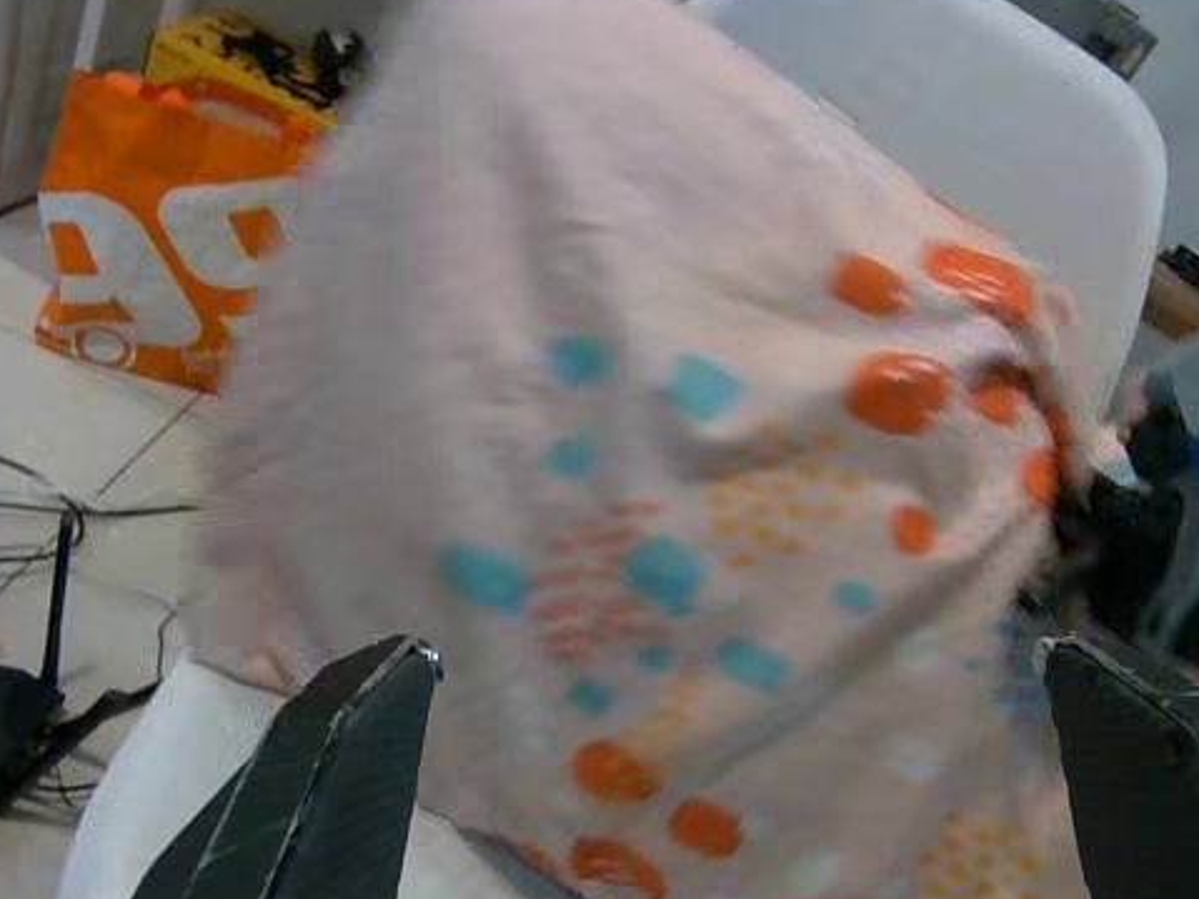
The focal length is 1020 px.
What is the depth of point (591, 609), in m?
0.406
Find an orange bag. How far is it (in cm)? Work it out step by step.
Location: (171, 179)
Edge pixels: (122, 366), (202, 81)
Size in the image = sqrt((202 - 122)^2 + (366 - 81)^2) = 296 px
Real size: about 33.3 cm
Depth = focal length * real size / size in the image = 1020 * 33.3 / 296 = 114.8 cm
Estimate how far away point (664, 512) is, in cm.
39.4
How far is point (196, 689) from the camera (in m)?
0.451
